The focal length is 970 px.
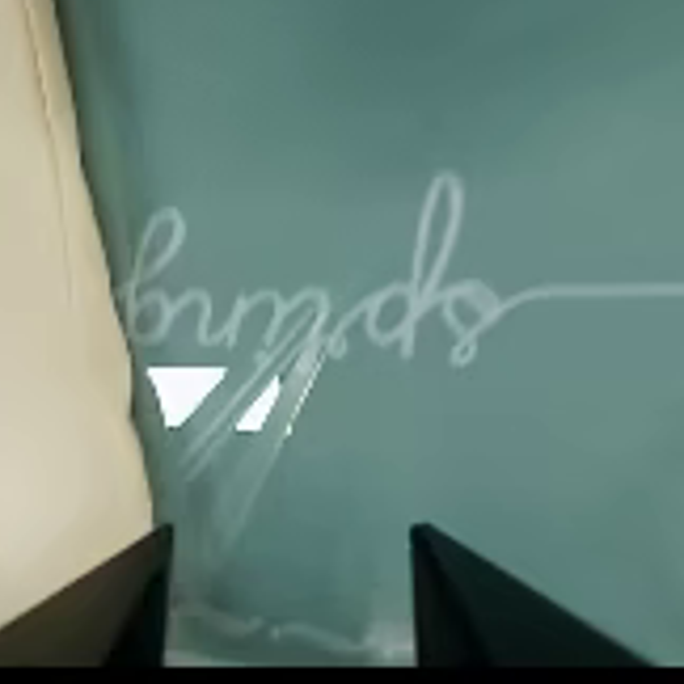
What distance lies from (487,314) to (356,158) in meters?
0.04

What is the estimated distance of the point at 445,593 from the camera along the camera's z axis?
6.60 inches

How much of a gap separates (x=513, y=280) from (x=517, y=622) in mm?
85

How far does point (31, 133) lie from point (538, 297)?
0.13m

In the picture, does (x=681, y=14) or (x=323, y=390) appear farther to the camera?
(x=323, y=390)

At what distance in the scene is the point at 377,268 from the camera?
0.22 metres

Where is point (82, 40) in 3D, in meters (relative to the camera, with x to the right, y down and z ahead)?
(-0.058, -0.068, 0.216)

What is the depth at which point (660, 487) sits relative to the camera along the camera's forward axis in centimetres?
22.4

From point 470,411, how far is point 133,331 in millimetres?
92

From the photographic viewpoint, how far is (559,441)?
0.23 m

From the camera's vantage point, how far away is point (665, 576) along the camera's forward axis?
23.8 cm

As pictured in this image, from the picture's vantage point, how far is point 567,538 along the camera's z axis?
24.1cm

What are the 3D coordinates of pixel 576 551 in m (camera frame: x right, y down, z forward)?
(0.058, 0.052, 0.242)

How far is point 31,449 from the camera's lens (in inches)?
11.07

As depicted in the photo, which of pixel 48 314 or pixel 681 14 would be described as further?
pixel 48 314

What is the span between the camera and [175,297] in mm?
245

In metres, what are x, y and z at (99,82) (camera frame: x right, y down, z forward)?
(-0.056, -0.059, 0.220)

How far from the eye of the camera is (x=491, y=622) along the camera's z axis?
0.15 m

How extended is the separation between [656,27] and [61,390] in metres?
0.18

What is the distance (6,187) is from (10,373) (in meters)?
0.06

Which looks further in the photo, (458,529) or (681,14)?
(458,529)
